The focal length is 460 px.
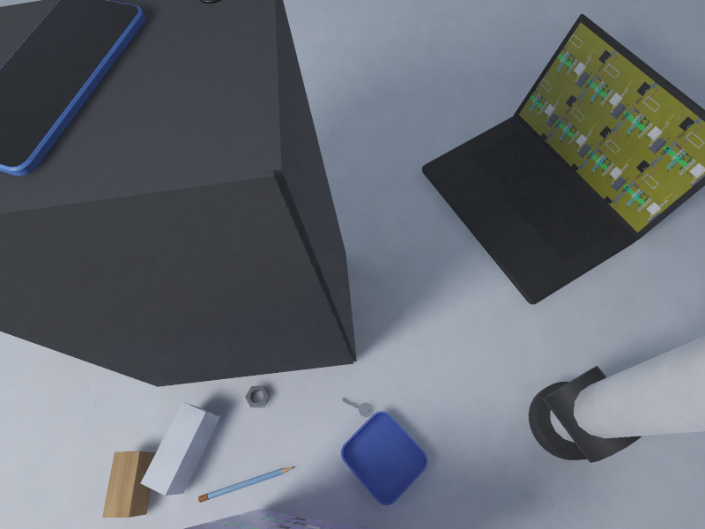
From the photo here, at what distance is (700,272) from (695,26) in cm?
58.0

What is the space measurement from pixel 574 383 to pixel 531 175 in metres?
0.422

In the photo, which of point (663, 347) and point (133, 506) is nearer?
point (133, 506)

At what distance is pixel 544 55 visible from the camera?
97.8cm

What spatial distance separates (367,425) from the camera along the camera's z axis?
27.69 inches

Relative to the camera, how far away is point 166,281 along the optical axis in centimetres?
39.4

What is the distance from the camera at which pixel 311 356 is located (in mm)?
677

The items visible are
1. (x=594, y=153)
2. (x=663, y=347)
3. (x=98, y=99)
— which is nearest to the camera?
(x=98, y=99)

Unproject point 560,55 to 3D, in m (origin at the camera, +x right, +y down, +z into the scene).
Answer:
(0.361, -0.362, 0.799)

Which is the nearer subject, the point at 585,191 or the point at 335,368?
the point at 335,368

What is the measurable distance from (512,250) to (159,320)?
57.3 cm

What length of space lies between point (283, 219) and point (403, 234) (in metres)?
0.535

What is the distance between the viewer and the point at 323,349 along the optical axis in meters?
0.648

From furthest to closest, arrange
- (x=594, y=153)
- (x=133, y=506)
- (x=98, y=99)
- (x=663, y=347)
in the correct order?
1. (x=594, y=153)
2. (x=663, y=347)
3. (x=133, y=506)
4. (x=98, y=99)

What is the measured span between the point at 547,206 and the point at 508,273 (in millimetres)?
151

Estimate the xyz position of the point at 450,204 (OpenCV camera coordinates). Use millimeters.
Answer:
(179, -110, 840)

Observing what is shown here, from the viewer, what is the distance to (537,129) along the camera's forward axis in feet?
2.861

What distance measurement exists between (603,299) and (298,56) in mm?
807

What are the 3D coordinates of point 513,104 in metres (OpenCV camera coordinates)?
(0.326, -0.324, 0.933)

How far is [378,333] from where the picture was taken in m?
0.764

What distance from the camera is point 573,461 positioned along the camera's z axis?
66.0 centimetres

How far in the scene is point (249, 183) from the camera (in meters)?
0.279

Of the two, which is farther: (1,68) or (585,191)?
(585,191)
